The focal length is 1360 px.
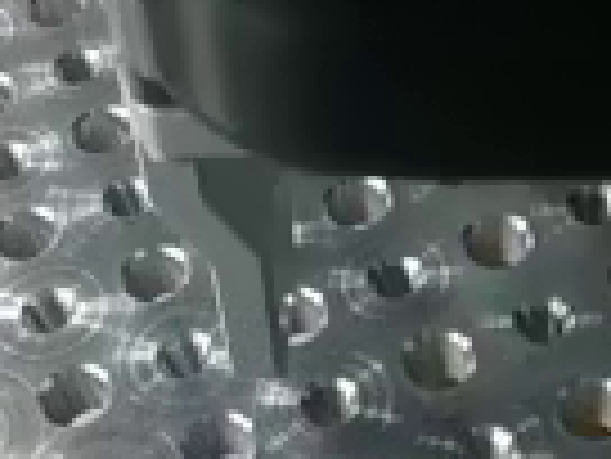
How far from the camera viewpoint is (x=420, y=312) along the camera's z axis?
0.561 ft

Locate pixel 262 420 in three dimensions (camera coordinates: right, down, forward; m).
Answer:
(-0.005, 0.023, 0.165)

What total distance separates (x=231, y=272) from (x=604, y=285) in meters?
0.050

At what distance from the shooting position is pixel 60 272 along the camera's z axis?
0.184 meters

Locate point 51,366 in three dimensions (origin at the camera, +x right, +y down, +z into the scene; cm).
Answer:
(-3.2, 1.7, 17.5)

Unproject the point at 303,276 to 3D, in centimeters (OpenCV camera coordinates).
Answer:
(0.0, 0.6, 17.8)

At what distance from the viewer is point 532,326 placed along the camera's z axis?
6.70 inches

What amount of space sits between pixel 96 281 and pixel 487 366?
0.054 metres

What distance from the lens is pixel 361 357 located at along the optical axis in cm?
16.8

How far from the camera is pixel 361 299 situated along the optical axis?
174 millimetres

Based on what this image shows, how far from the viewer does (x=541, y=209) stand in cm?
17.9

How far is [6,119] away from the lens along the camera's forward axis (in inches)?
8.00

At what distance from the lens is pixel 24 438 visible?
16.8 centimetres

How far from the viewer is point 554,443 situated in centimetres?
15.7
